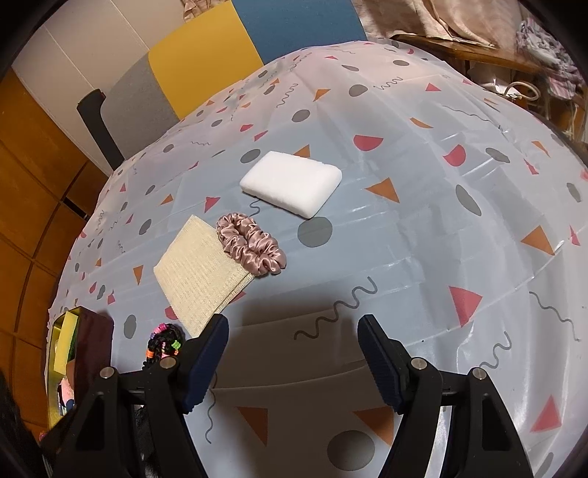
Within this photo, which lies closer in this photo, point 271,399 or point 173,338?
point 271,399

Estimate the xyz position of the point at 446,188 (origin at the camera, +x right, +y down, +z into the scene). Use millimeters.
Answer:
(125, -55, 146)

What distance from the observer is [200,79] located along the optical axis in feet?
1.862

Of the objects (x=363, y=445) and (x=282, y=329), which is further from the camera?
(x=282, y=329)

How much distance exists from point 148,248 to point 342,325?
0.890 ft

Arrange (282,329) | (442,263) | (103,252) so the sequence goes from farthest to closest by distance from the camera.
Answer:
(103,252) > (282,329) > (442,263)

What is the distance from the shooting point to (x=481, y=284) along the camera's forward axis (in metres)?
0.114

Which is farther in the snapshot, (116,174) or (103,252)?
(116,174)

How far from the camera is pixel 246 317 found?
175mm

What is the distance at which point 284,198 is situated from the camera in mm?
200

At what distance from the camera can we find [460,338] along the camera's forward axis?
108 millimetres

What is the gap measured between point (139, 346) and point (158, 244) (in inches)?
5.34

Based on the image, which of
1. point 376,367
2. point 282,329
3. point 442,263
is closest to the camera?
point 376,367

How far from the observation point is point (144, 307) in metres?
0.220

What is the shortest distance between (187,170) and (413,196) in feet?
1.256

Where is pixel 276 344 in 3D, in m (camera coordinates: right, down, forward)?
(-0.011, 0.064, 0.156)

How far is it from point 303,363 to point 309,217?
12.0 cm

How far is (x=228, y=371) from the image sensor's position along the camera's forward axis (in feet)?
0.511

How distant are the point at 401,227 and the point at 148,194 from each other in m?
0.450

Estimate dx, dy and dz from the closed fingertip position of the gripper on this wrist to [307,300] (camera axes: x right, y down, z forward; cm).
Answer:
(1.0, -0.4, 3.5)

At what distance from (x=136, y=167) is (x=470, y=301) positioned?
2.244ft

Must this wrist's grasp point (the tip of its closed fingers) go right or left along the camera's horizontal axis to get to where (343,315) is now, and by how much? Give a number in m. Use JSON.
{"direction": "right", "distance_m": 0.034}

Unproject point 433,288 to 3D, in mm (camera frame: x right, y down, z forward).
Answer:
(96, 22, 131)

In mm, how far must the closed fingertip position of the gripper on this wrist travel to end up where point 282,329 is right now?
36

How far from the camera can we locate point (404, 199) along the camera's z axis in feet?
0.555

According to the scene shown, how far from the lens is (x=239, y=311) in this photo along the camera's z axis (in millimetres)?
179

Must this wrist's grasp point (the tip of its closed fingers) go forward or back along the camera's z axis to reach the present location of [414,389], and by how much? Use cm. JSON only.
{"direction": "back", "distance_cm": 6.8}
